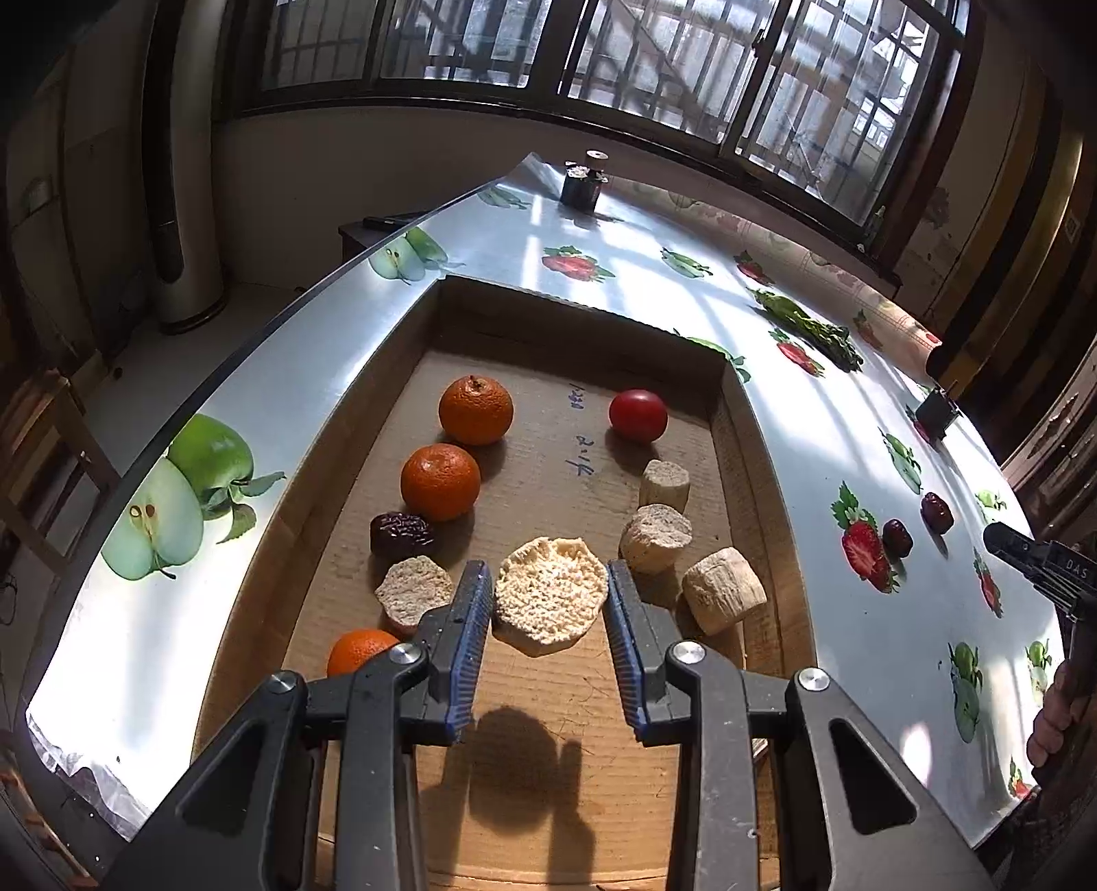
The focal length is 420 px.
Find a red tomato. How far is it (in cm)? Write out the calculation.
Location: (637, 412)
Edge pixels: (609, 408), (667, 422)
Size in the image = √((667 - 609)² + (422 - 408)²) = 60 px
Real size ≈ 3.3 cm
Distance from the camera = focal length × real size / size in the image = 420 × 3.3 / 60 = 23.1 cm
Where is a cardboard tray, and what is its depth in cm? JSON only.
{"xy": [546, 793], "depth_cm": 11.4}
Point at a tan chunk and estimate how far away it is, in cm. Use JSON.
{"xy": [721, 589], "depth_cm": 15.4}
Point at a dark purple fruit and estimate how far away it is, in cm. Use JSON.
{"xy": [897, 539], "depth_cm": 23.2}
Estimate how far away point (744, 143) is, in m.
0.96
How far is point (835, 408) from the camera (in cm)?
34.9
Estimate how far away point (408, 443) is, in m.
0.20
